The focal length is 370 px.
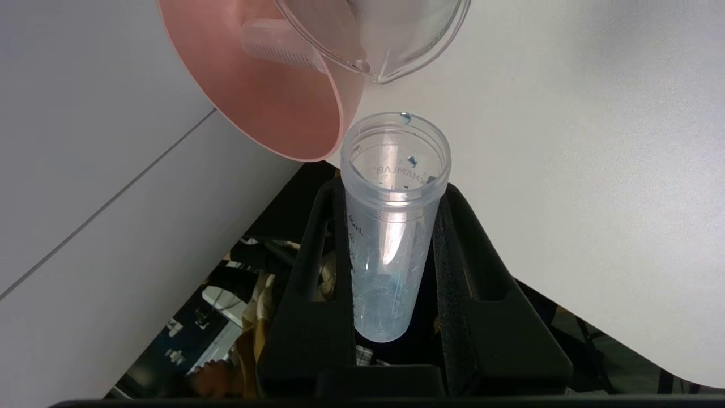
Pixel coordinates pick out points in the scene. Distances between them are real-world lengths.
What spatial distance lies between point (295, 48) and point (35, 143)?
8.69 inches

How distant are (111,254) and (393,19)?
0.407 metres

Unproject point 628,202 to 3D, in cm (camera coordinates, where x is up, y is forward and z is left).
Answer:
(-0.1, 24.5, -18.3)

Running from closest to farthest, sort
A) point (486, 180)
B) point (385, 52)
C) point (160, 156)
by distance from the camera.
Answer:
1. point (385, 52)
2. point (486, 180)
3. point (160, 156)

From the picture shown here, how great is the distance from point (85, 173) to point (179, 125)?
109mm

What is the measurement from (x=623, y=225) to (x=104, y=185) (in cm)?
45.8

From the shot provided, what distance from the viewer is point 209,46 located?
0.920 feet

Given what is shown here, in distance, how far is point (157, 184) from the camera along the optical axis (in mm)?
433

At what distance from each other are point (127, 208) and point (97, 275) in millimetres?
92

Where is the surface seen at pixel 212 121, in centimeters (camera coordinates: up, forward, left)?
(10.1, 46.3, 18.7)

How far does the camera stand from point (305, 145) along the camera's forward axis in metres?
0.289

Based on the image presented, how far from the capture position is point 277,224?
1.095 metres

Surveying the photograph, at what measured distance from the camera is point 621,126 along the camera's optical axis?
0.211 metres

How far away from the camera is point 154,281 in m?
0.543

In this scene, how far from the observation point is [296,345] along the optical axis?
0.071 meters

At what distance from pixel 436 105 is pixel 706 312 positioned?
0.264 m

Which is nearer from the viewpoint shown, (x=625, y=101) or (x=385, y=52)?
(x=625, y=101)

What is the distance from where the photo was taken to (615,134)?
0.708 feet

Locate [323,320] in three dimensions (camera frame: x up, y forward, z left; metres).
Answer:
(-0.025, 0.076, 0.007)

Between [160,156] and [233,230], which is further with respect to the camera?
[233,230]

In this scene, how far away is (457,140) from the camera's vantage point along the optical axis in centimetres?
29.4

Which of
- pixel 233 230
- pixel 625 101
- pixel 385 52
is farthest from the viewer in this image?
pixel 233 230

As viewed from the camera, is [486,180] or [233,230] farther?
[233,230]
